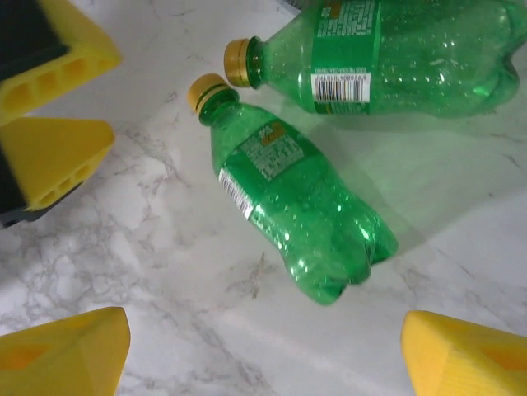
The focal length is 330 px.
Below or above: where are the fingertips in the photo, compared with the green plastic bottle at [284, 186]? below
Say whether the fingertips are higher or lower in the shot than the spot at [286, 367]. higher
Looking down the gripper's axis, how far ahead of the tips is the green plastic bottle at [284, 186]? around 9.0cm
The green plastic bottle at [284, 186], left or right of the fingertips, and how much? 1.0cm right
